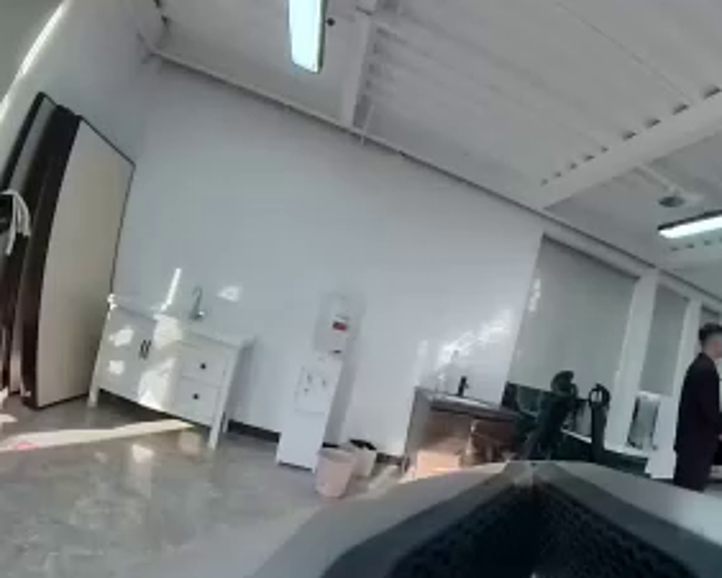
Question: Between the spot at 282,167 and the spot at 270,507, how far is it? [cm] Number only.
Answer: 267.0

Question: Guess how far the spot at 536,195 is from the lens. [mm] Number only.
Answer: 3566

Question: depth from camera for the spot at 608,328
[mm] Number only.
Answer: 3935

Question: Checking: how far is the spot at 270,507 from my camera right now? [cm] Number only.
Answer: 229.1

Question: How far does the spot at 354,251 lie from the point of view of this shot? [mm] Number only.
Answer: 3601

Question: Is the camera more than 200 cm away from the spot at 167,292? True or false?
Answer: true

